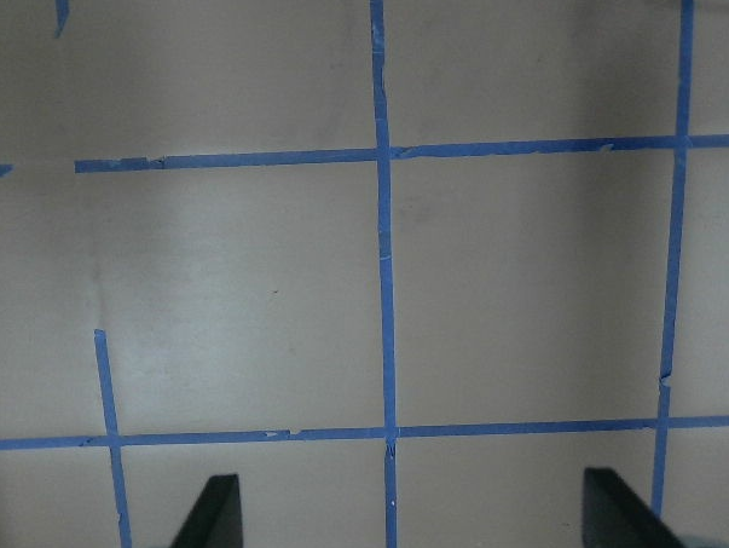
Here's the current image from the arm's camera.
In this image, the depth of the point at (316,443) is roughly 500 mm.
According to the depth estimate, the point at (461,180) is 458 mm from the camera.
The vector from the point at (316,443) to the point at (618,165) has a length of 348 mm.
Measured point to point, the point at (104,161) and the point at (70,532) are 344 mm apart.
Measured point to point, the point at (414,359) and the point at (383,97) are 219 mm apart.
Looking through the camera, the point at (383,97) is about 447 mm away.
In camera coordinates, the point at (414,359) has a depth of 486 mm.
